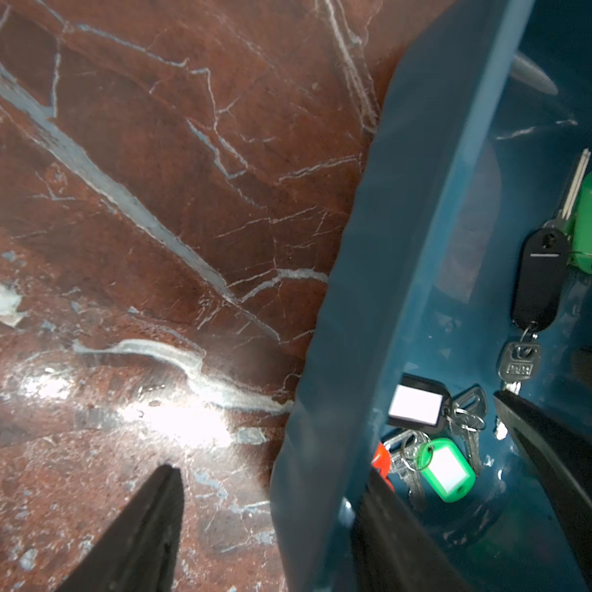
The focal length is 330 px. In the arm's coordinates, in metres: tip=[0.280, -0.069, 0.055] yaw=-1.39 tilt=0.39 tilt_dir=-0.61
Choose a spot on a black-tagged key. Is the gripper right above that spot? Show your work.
Black-tagged key: pixel (543, 264)
Going straight down, the gripper lands at: (232, 401)
Gap right in the picture ≈ 0.151 m
Gap up in the picture ≈ 0.051 m
Picture right, in the arm's axes = (cos(yaw), sin(yaw)) = (cos(-1.39), sin(-1.39)) = (0.180, -0.984)
Picture up, in the arm's axes = (-sin(yaw), cos(yaw)) = (0.984, 0.180)
Move = gap right × picture right + gap up × picture up = 0.151 × (0.180, -0.984) + 0.051 × (0.984, 0.180) = (0.077, -0.139) m
New position = tip + move = (0.280, -0.069) + (0.077, -0.139) = (0.357, -0.208) m
Distance to move = √(0.077² + (-0.139)²) = 0.159 m
Lined up (within 0.02 m)? 0.159 ≥ 0.02, so no
